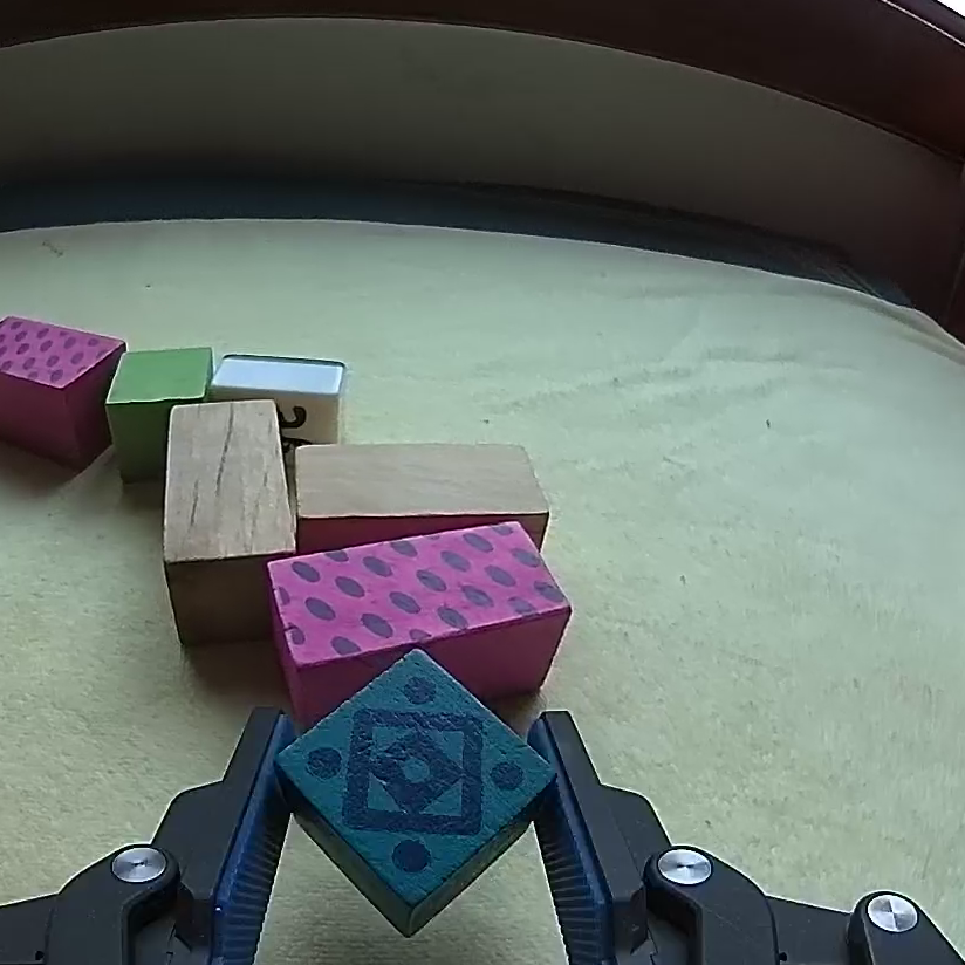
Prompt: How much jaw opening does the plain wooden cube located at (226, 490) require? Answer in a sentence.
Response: In reality, the plain wooden cube located at (226, 490) is 2.9 centimetres wide.

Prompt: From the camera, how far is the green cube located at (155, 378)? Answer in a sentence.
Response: Relative to the camera, the green cube located at (155, 378) sits at a depth of 19.5 centimetres.

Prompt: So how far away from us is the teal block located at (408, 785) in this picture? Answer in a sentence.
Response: The distance between the lens and the teal block located at (408, 785) is 9.4 centimetres.

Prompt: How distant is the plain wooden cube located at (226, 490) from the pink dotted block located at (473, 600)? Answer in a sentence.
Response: distance from the pink dotted block located at (473, 600) to the plain wooden cube located at (226, 490) is roughly 6.3 centimetres

